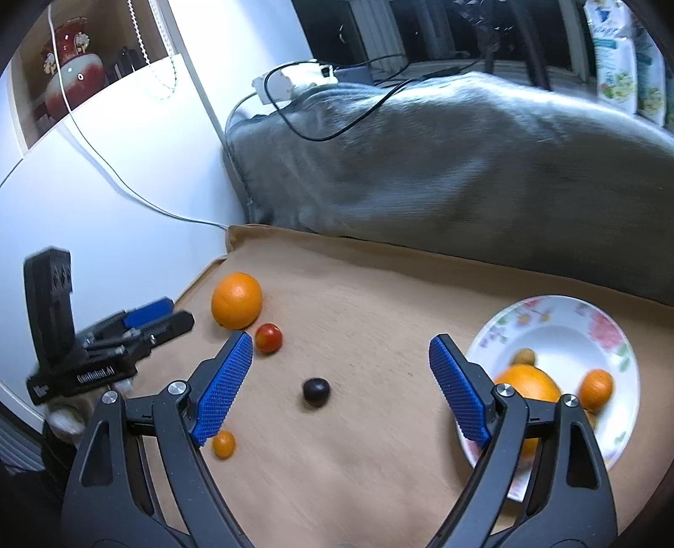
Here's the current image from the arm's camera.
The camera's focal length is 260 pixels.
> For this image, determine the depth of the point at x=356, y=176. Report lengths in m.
Roughly 0.271 m from the viewpoint.
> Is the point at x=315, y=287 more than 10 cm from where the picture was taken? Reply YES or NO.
YES
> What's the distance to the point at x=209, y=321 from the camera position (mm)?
The camera is 343 mm from the point at x=209, y=321.
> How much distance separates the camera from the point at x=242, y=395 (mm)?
Its depth is about 244 mm.
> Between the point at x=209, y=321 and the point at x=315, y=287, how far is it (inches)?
Looks like 6.7 in.
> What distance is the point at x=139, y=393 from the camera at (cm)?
Roughly 26.6 cm from the viewpoint.
